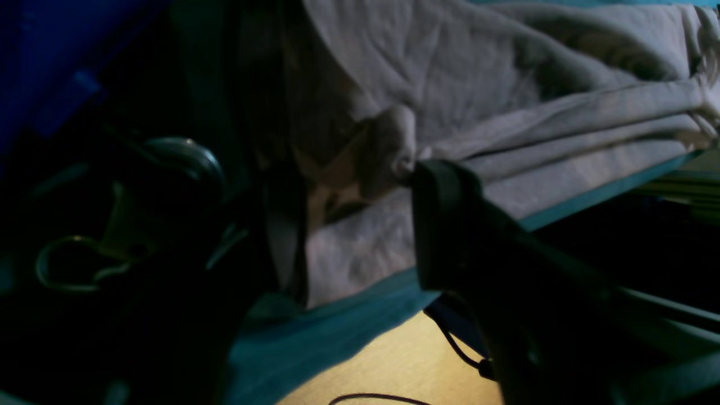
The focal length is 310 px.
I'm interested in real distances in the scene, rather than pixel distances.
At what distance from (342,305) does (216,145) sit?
3.79 inches

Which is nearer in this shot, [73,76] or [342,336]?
[73,76]

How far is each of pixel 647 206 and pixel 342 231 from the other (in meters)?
1.077

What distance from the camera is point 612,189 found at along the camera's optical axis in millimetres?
284

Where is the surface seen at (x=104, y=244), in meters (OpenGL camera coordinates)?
(-0.084, -0.013, -0.097)

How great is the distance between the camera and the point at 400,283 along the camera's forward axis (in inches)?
6.65

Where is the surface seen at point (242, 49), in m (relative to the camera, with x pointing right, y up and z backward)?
(-0.048, 0.061, -0.118)

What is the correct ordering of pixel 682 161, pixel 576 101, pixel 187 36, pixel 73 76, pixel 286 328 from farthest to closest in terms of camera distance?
pixel 682 161, pixel 576 101, pixel 286 328, pixel 187 36, pixel 73 76

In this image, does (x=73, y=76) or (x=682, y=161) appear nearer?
(x=73, y=76)

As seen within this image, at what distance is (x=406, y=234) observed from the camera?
0.159 m

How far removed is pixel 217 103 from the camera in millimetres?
121

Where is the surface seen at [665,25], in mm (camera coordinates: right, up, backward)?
(284, 171, -283)

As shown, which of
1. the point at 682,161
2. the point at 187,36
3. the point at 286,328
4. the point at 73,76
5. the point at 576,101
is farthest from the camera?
the point at 682,161

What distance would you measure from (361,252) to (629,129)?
0.920 feet

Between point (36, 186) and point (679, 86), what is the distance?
18.73 inches

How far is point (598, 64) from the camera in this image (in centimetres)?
22.5

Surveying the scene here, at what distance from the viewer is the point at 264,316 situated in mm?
143

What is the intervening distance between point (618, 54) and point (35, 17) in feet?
1.073

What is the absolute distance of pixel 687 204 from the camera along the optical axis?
793mm

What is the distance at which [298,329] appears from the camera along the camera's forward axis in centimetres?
14.8

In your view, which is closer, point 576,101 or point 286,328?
point 286,328

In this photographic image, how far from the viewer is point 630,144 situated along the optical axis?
0.931 ft

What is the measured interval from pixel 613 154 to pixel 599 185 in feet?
0.112
